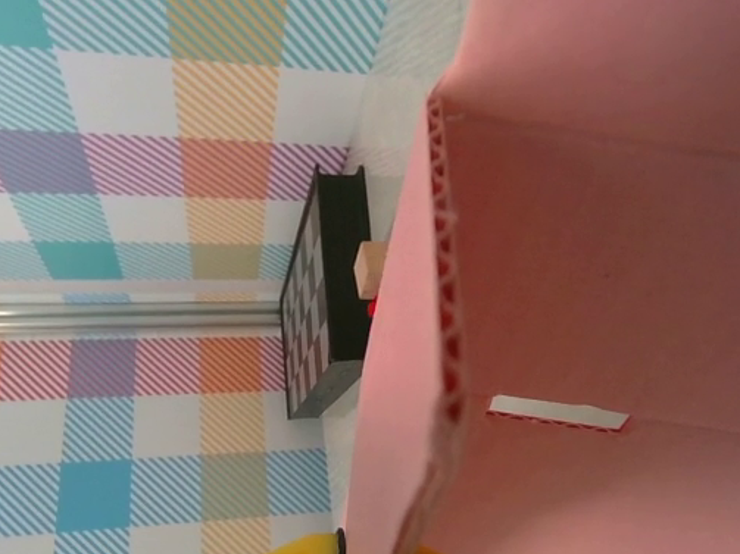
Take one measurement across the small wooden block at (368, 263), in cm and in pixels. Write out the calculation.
True span: about 4.2 cm
Edge pixels: (362, 298), (373, 241)
Span in pixels = sqrt((373 - 362)^2 + (298 - 241)^2) = 58 px
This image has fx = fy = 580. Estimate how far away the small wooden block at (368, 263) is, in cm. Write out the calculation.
Distance from the camera = focal length * true span / span in pixels = 580 * 4.2 / 58 = 42.0 cm
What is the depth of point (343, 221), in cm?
50.4
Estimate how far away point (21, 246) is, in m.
0.664
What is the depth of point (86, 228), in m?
0.647
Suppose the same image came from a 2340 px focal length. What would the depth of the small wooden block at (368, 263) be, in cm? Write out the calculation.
Distance from the camera = focal length * true span / span in pixels = 2340 * 4.2 / 58 = 169.4 cm
